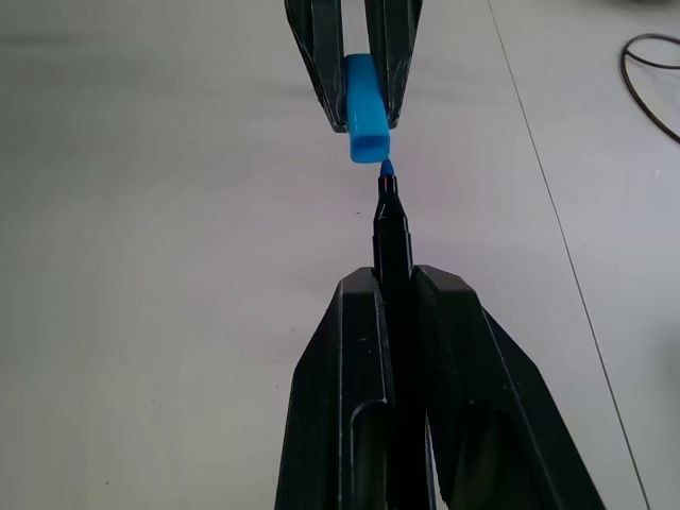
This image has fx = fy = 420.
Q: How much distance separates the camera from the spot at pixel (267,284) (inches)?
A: The range from the camera to the spot at pixel (267,284) is 8.8 in.
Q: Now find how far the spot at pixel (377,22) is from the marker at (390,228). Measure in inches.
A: In the real scene, the marker at (390,228) and the spot at pixel (377,22) are separated by 2.2 in, point to point.
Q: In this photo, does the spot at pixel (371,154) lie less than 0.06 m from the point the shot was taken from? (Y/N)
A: N
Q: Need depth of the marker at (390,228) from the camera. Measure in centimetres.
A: Relative to the camera, the marker at (390,228) sits at a depth of 9.7 cm.
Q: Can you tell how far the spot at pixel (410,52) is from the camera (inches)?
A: The distance between the lens and the spot at pixel (410,52) is 4.3 in.
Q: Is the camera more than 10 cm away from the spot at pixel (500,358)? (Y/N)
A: N
